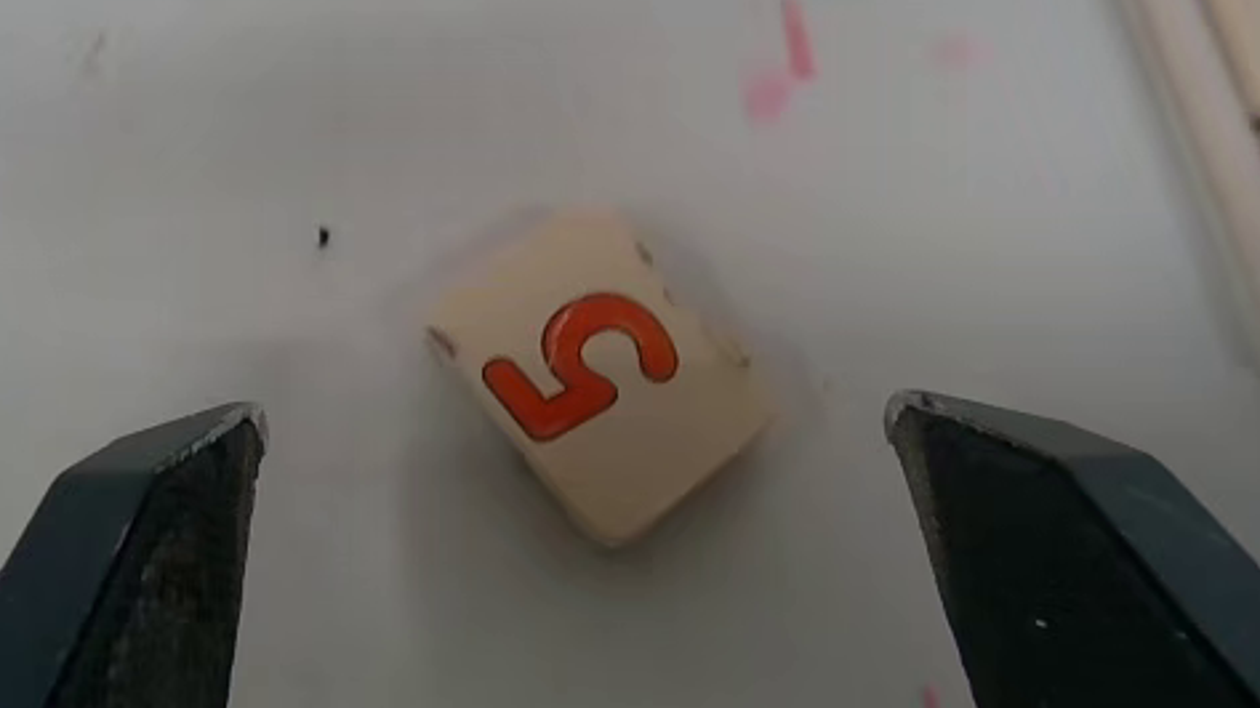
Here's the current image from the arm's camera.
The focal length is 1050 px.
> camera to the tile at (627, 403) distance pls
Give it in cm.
11.9
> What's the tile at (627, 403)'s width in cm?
3.6
